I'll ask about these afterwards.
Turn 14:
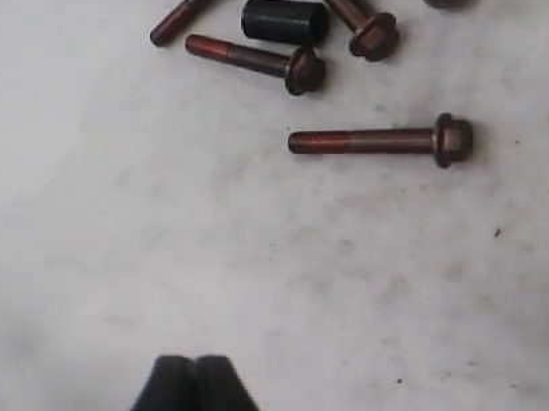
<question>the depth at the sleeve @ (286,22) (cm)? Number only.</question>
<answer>27.3</answer>
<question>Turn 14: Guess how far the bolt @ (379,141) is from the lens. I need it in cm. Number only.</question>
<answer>25.6</answer>
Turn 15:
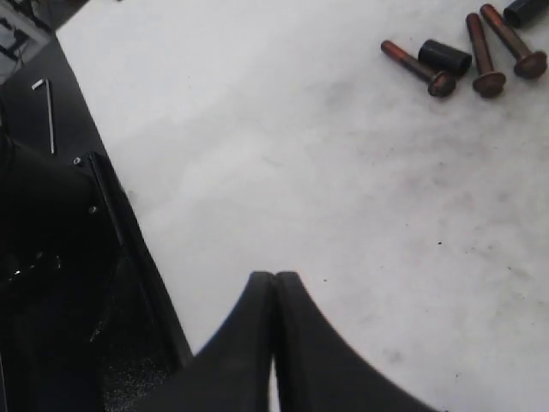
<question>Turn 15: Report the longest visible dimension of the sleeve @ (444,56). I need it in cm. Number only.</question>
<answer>3.8</answer>
